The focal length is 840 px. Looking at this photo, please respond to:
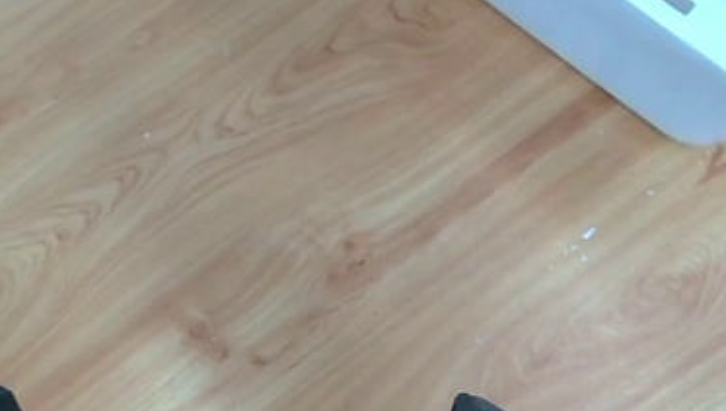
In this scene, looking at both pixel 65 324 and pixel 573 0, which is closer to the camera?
pixel 573 0

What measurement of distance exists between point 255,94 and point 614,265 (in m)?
0.21

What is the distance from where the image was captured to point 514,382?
1.473ft

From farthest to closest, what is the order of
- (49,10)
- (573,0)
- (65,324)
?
(49,10)
(65,324)
(573,0)

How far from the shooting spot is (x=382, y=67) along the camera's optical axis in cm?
48.0

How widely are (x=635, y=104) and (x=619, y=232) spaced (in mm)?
66

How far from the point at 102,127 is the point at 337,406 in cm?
20.2

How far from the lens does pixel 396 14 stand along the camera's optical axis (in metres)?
0.49

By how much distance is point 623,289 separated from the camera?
46.2 cm

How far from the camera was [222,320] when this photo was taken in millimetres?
447

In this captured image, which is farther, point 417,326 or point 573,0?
point 417,326

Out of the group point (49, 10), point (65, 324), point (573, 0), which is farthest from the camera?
point (49, 10)

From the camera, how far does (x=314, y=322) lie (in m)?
0.45

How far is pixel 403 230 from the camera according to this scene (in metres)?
0.46

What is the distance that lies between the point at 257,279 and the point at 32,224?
131 millimetres

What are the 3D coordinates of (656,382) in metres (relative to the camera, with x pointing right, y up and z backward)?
(0.150, -0.093, -0.453)

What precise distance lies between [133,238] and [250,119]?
0.09 m

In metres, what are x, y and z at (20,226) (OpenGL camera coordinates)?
(-0.191, -0.011, -0.451)

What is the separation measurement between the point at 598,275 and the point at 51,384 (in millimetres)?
298

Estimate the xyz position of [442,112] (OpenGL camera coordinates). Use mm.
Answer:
(41, 49, -477)

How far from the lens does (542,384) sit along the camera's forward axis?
1.475 ft

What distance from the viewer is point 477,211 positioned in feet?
1.53
